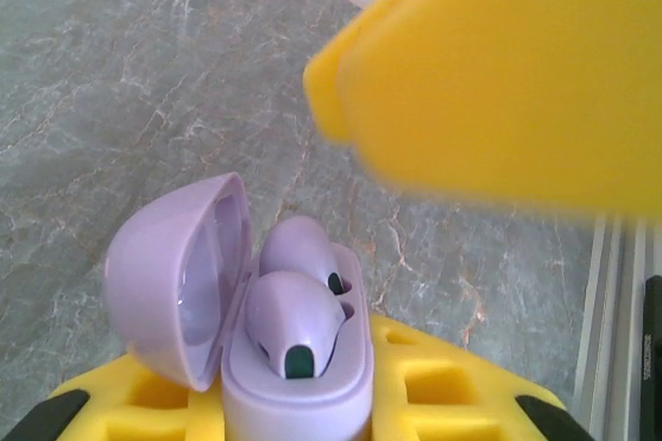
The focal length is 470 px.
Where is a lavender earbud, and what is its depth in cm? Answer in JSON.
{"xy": [295, 316], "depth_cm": 6.0}
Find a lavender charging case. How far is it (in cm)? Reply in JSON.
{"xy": [178, 265], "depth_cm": 5.8}
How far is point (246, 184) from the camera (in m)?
0.349
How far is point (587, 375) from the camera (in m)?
0.329
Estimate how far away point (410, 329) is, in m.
0.080
